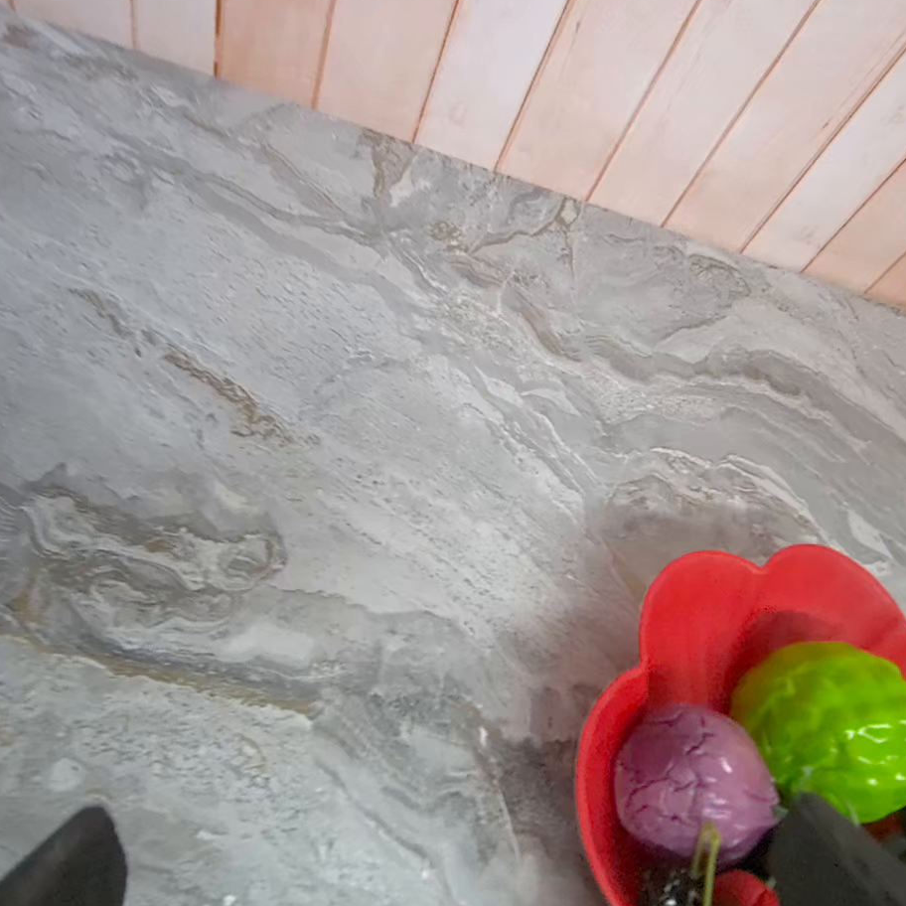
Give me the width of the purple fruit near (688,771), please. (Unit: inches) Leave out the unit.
2.3
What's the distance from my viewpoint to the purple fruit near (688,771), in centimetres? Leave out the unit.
24.9
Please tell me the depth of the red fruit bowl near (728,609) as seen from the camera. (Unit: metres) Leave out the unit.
0.321
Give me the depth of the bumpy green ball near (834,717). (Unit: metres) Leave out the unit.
0.277
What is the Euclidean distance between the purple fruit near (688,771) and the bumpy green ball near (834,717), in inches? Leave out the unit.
3.0
